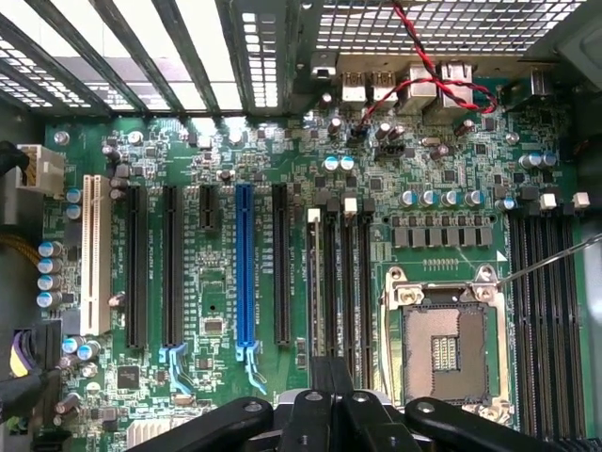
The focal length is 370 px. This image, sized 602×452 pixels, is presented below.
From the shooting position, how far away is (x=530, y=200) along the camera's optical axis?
0.729ft

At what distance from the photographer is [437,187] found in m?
0.23

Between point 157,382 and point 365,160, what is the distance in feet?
0.58

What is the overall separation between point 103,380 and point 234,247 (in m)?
0.10

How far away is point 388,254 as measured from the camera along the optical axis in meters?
0.22

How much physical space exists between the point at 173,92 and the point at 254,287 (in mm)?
114

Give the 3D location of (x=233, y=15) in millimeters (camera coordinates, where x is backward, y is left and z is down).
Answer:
(-127, 23, -74)

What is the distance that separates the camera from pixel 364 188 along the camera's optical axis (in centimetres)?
22.3

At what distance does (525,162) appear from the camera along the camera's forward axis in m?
0.23

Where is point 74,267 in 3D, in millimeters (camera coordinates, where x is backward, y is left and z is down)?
(-209, 129, 21)

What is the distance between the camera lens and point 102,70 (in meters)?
0.17

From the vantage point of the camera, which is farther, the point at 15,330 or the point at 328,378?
the point at 15,330

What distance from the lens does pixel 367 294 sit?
21.4cm

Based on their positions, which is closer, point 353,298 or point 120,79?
point 120,79

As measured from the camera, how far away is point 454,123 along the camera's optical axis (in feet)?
0.75

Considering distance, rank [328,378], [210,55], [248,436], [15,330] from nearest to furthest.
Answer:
[248,436], [328,378], [210,55], [15,330]

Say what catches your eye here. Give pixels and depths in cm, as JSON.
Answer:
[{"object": "open socket", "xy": [445, 345], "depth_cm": 21.9}]

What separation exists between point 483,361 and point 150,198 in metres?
0.22
